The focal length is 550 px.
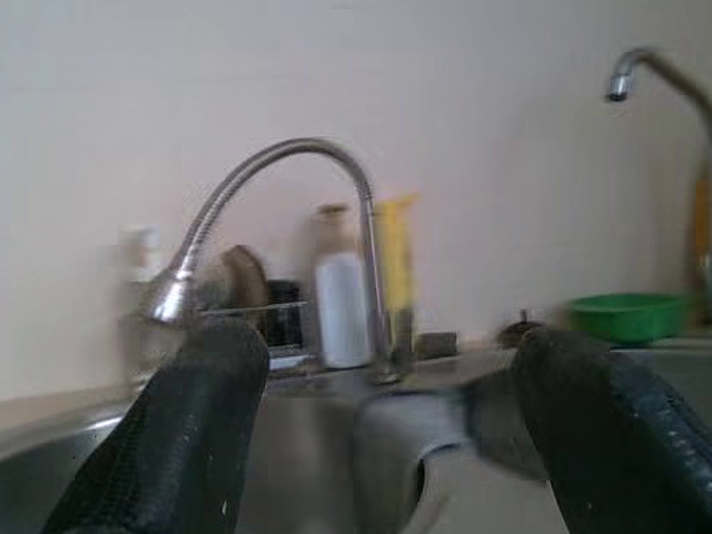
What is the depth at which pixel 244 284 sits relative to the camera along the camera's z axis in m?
0.605

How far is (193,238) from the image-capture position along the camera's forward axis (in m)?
0.433

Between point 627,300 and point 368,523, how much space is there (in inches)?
19.68

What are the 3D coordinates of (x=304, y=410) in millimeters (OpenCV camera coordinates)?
(-54, 151, 569)

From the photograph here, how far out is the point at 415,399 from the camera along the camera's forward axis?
51.1 cm

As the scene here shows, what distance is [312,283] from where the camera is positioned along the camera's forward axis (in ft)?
2.157

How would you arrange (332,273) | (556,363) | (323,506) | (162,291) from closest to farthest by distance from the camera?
(556,363) < (162,291) < (323,506) < (332,273)

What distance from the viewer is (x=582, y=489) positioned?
77mm

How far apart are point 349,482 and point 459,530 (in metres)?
0.240

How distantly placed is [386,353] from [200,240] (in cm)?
24.0

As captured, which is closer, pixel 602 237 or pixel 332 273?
pixel 332 273

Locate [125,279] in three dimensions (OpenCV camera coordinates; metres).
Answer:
(-0.275, 0.015, 0.648)

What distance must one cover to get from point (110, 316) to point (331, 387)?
0.282 meters

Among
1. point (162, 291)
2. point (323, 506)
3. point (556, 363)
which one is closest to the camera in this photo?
point (556, 363)

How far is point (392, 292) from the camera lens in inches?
25.90

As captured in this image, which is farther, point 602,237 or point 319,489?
point 602,237

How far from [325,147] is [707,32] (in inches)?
26.93

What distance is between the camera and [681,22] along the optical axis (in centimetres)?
83.5

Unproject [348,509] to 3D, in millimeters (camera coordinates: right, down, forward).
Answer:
(-7, 236, 523)

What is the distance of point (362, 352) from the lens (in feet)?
2.095

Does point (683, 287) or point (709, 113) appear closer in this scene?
point (709, 113)

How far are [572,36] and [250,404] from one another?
86.4 centimetres

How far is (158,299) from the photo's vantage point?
0.401 m
